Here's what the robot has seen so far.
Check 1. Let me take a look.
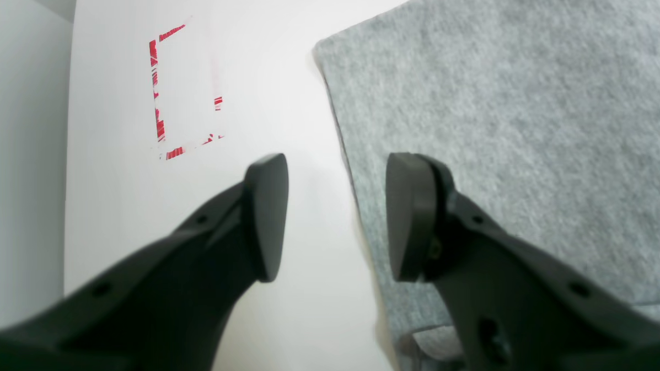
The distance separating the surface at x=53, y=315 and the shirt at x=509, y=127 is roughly 0.220 m.
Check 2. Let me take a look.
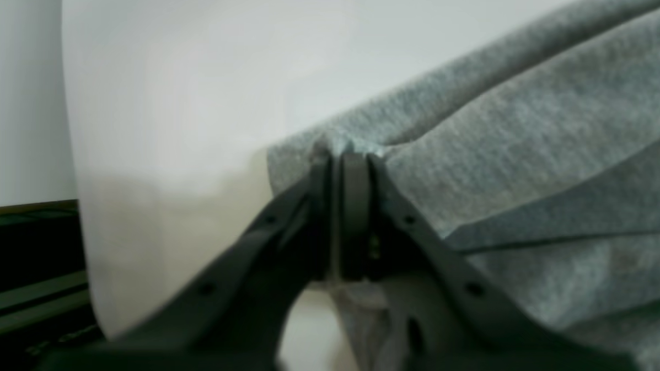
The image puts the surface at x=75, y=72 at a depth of 0.276 m.
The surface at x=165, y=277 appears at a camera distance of 0.244 m.
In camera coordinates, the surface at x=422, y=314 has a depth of 0.071 m.
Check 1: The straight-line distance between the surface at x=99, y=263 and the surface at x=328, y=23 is 0.316 m.
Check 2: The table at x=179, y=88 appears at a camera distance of 0.222 m.
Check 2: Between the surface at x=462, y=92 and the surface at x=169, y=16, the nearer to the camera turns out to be the surface at x=462, y=92.
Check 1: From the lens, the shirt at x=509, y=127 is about 0.188 m away.
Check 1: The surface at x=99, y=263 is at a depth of 0.299 m.
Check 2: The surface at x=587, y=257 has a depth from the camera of 0.110 m.
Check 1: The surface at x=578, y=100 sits 0.173 m from the camera.
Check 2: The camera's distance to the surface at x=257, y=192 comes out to 0.193 m.
